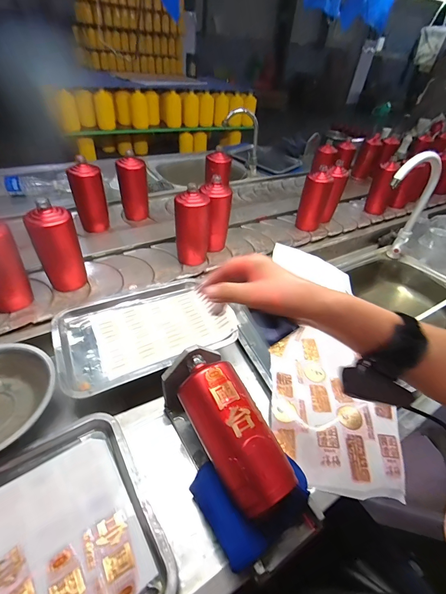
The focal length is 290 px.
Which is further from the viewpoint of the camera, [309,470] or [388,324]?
[309,470]

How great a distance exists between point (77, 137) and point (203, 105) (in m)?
0.761

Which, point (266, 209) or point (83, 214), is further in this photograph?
point (266, 209)

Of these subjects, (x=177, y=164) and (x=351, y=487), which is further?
(x=177, y=164)

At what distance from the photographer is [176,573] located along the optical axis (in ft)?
1.064

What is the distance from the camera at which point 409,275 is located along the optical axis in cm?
95.2

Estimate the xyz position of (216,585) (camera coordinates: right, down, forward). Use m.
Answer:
(-0.007, 0.324, 0.329)

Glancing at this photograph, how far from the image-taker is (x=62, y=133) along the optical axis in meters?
1.538

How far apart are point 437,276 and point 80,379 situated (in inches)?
38.21

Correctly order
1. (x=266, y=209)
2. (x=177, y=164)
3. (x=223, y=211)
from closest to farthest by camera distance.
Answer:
1. (x=223, y=211)
2. (x=266, y=209)
3. (x=177, y=164)

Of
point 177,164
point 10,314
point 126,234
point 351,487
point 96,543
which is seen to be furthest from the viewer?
point 177,164

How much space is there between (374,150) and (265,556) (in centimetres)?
153.2

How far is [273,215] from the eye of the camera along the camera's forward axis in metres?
1.017

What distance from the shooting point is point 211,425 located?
0.362m

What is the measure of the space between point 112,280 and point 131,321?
20.5cm

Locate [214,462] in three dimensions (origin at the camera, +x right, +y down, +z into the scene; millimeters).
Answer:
(-10, 201, 354)

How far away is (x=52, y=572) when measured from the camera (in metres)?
0.327

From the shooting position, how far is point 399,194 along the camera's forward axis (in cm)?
112.5

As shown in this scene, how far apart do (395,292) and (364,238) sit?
8.74 inches

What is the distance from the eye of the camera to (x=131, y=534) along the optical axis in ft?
1.164

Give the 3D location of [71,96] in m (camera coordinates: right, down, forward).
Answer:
(-0.748, -0.995, 1.450)

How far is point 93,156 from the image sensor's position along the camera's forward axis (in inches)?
66.47

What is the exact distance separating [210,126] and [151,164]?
28.14 inches
